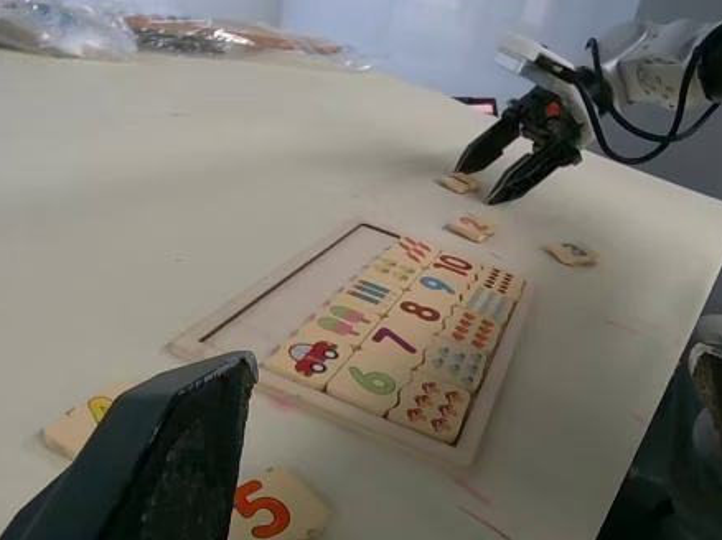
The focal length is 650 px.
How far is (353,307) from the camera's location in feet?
1.054

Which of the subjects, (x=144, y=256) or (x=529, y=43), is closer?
(x=144, y=256)

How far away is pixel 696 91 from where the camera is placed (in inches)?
19.22

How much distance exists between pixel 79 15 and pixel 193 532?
0.707m

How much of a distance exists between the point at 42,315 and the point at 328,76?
67.0cm

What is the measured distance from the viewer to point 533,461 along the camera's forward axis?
9.82 inches

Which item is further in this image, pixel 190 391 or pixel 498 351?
pixel 498 351

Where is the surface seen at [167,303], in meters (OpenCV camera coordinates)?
(-0.085, 0.015, 0.297)

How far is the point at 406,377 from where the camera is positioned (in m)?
0.275

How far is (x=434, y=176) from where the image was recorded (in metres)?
0.572

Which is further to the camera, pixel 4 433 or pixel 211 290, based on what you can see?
pixel 211 290

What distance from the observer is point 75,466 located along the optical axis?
0.216 ft

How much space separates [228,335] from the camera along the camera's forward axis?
0.281 metres

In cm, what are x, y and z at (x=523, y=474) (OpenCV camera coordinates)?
(6.2, 7.8, 24.1)

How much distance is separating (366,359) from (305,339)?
0.028 meters

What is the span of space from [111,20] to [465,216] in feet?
1.446

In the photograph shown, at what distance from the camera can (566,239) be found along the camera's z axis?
498mm

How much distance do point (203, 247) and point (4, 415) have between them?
153 mm

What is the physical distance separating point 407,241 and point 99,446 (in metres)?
0.354

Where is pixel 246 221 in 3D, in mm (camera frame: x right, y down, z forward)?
(-67, -29, 398)

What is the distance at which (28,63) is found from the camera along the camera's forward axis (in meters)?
0.610

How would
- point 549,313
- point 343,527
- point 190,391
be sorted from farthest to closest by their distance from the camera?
1. point 549,313
2. point 343,527
3. point 190,391

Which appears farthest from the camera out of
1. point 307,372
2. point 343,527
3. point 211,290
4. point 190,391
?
point 211,290
